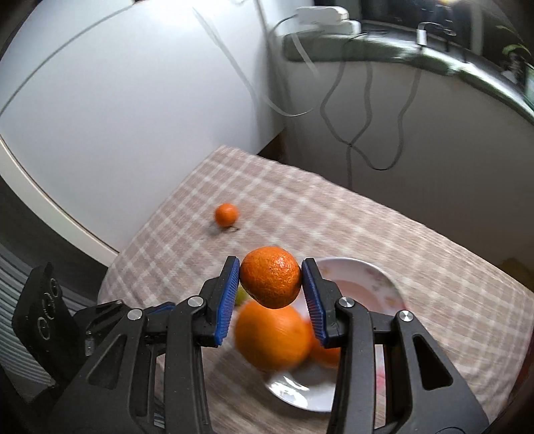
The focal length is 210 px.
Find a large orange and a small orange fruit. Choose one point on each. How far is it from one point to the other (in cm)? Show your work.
Large orange: pixel (269, 273), depth ≈ 10.9 cm
Small orange fruit: pixel (227, 213), depth ≈ 30.4 cm
Offset across the image ≈ 7.0 cm
Depth offset = 30.4 - 10.9 = 19.5 cm
Distance = √(offset across the image² + depth offset²) = √(7.0² + 19.5²) = 20.7 cm
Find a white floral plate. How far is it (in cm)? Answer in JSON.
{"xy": [308, 385], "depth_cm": 16.0}
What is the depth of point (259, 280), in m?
0.108
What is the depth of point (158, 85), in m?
0.296
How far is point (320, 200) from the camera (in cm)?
31.4
